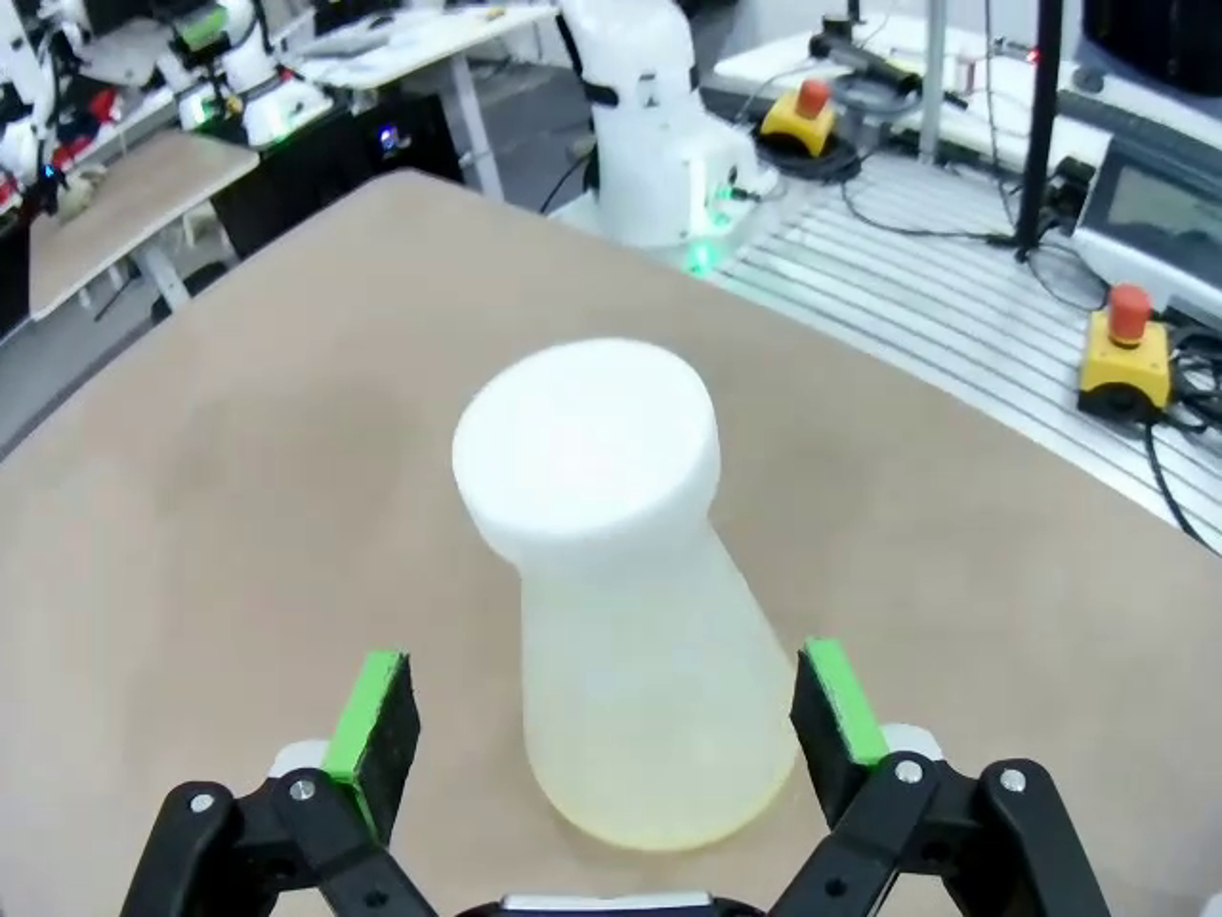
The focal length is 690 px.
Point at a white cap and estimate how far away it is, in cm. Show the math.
Pixel: (587, 457)
Edges: (454, 475), (716, 432)
Span in pixels = sqrt((716 - 454)^2 + (475 - 432)^2) = 266 px
Real span: about 4.9 cm
Depth = focal length * real span / span in pixels = 690 * 4.9 / 266 = 12.7 cm
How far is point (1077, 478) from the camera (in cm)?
29.0
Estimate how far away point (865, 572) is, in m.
0.28
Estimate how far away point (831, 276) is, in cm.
64.4
